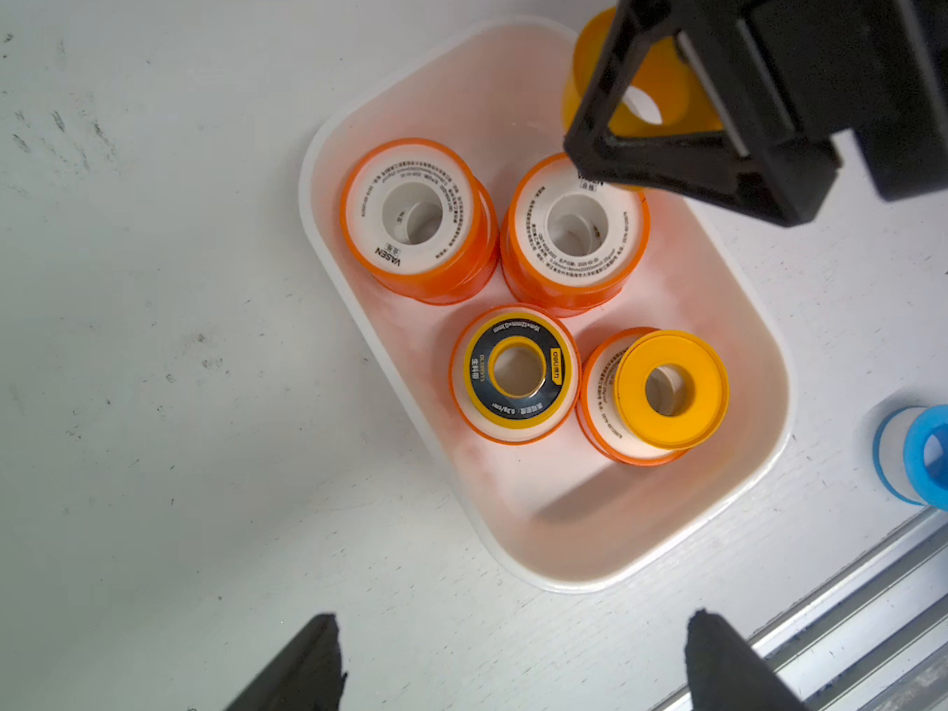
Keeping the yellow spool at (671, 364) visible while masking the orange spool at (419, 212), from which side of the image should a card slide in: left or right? left
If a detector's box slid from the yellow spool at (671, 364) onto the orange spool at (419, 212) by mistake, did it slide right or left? left
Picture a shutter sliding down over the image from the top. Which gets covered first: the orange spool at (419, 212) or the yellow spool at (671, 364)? the orange spool
